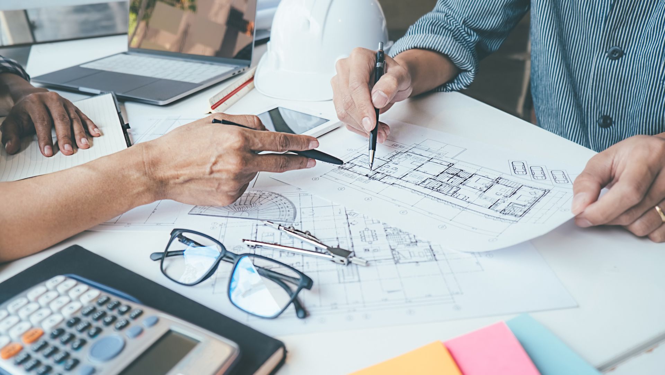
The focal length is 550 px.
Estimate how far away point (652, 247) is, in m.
0.467
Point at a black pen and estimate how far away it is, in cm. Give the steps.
Location: (302, 153)
Edge pixels: (213, 118), (341, 164)
Size in the image = sqrt((341 - 213)^2 + (164 - 118)^2) = 136 px
Physical size ≈ 13.8 cm
Distance from the camera = focal length * physical size / size in the image = 550 * 13.8 / 136 = 55.8 cm
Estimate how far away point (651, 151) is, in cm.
46.6
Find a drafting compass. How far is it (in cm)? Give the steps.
Location: (313, 241)
Edge pixels: (242, 240), (366, 262)
Size in the image = sqrt((366 - 242)^2 + (262 - 240)^2) = 126 px
Physical size ≈ 10.7 cm
Distance from the camera = focal length * physical size / size in the image = 550 * 10.7 / 126 = 46.7 cm
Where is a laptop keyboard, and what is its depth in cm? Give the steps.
Location: (159, 68)
Edge pixels: (80, 65), (233, 69)
Size in the image = sqrt((233 - 80)^2 + (69 - 65)^2) = 153 px
Physical size ≈ 25.3 cm
Distance from the camera = focal length * physical size / size in the image = 550 * 25.3 / 153 = 90.9 cm
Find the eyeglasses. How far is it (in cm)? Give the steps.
Location: (245, 273)
Edge pixels: (153, 253), (306, 312)
Size in the image = sqrt((306 - 153)^2 + (312 - 253)^2) = 164 px
Physical size ≈ 13.5 cm
Distance from the camera = focal length * physical size / size in the image = 550 * 13.5 / 164 = 45.3 cm
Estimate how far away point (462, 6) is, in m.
0.806
